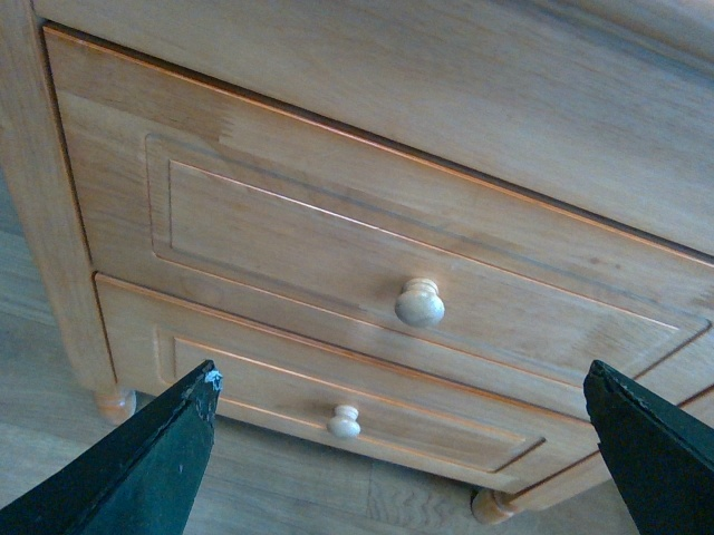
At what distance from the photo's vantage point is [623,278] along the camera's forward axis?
0.209 metres

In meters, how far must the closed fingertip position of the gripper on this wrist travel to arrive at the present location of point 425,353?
0.180

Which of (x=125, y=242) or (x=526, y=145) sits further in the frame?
(x=125, y=242)

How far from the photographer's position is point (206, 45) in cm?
16.3

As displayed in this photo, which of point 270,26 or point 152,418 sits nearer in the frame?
point 152,418

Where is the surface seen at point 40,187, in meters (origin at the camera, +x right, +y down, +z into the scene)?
(-0.162, -0.044, 0.225)

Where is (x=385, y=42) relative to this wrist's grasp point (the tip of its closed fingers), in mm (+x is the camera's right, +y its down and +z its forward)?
(2, -102, 52)

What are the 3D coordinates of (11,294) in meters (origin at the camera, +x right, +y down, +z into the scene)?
(-0.416, 0.026, 0.528)

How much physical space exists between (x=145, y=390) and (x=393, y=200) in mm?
295

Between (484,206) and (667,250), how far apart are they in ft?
0.274

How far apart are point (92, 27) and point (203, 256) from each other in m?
0.117

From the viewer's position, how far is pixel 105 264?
26.4cm

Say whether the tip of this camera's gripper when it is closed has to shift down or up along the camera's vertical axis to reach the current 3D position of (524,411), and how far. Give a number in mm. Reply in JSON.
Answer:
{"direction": "down", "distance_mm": 73}

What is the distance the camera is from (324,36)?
154mm

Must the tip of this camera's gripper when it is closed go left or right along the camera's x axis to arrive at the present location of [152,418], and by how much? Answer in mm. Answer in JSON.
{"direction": "left", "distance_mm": 45}

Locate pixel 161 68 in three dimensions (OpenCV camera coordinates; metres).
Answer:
(-0.078, -0.082, 0.175)

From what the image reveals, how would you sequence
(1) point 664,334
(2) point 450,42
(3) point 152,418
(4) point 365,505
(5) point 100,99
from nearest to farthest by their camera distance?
(3) point 152,418 < (2) point 450,42 < (5) point 100,99 < (1) point 664,334 < (4) point 365,505

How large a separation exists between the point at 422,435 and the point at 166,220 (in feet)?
0.813

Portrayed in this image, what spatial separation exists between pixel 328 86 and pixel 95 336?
0.265 m

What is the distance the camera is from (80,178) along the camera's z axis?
0.219m

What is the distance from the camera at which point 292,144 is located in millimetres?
188

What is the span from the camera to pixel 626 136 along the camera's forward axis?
0.527 ft

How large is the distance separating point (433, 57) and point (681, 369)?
0.223 meters

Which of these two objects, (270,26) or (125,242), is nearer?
(270,26)

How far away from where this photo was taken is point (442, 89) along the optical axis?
160mm

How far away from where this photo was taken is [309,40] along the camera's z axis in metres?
0.156

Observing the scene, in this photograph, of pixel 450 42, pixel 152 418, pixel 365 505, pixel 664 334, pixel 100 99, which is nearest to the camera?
pixel 152 418
